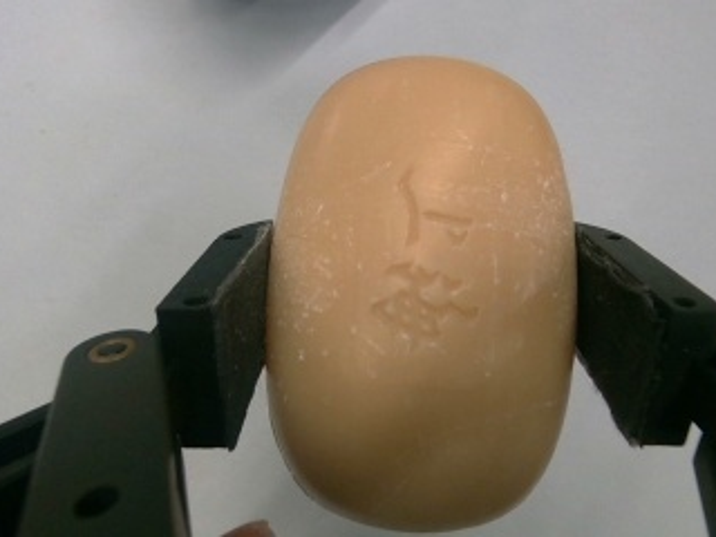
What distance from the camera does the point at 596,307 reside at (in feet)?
0.29

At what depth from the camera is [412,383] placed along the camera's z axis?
7.8 centimetres

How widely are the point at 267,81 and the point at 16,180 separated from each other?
10.5cm

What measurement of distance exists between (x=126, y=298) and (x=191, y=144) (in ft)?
0.21

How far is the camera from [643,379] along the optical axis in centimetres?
7.5

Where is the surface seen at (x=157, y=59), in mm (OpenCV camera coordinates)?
(-83, -87, 205)

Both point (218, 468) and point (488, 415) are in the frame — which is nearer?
point (488, 415)

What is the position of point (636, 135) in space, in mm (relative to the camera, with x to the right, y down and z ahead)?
(117, -56, 195)

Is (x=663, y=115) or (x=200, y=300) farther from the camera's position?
(x=663, y=115)

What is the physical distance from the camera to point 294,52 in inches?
8.03

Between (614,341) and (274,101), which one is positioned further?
(274,101)

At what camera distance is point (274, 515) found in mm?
166

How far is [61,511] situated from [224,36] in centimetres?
20.1

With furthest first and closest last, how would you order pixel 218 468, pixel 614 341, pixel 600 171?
pixel 600 171 → pixel 218 468 → pixel 614 341

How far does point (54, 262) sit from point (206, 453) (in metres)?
0.09

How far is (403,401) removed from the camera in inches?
3.07

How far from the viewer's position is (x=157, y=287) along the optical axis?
185 mm

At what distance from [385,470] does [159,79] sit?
0.19 m

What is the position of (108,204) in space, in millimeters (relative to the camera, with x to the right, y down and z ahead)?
(-96, -25, 192)

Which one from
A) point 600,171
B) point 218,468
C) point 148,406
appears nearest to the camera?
point 148,406

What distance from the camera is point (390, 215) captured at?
0.08 metres

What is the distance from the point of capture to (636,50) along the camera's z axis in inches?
7.94

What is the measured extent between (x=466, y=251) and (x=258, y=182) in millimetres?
130
